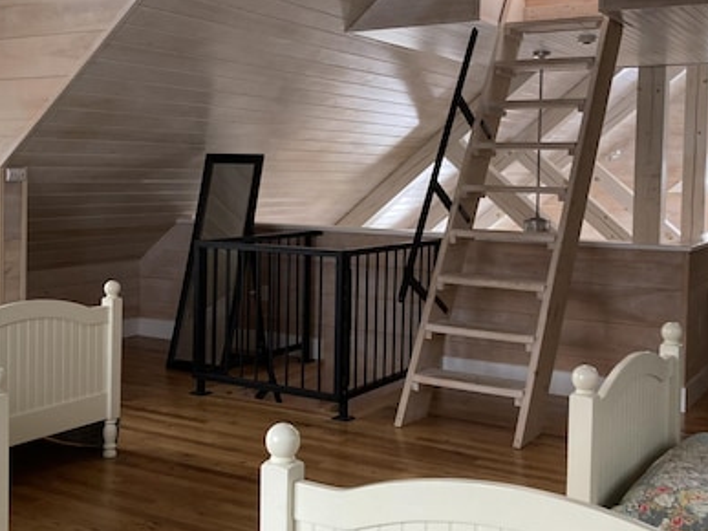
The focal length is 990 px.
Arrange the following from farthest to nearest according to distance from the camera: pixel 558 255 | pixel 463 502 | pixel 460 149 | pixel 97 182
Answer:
pixel 460 149
pixel 97 182
pixel 558 255
pixel 463 502

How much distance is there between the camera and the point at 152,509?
3772 mm

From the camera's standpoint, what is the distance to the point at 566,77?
28.7 ft

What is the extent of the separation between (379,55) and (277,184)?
1.44m

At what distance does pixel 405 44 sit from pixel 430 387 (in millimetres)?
2381

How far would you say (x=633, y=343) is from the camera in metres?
5.59

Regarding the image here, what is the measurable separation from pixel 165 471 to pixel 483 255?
8.16ft

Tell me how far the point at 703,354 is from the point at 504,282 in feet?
5.73

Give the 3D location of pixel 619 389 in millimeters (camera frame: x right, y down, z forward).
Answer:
(657, 304, 2514)

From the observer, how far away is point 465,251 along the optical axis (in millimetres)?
5458

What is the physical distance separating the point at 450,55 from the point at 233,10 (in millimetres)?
2462

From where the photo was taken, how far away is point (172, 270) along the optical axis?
7.31 metres

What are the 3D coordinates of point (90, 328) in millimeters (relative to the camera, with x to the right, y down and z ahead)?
(-1147, 275, 4282)

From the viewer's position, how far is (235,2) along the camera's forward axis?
199 inches

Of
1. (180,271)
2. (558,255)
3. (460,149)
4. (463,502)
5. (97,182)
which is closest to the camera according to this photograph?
(463,502)

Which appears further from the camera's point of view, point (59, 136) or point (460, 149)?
point (460, 149)

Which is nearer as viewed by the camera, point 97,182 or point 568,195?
point 568,195

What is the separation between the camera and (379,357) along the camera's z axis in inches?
258

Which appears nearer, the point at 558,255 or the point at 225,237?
the point at 558,255

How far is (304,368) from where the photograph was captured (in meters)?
6.29

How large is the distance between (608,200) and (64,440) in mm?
6595

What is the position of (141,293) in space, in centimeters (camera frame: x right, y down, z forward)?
(-162, 22, 750)

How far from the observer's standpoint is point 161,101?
5609 mm
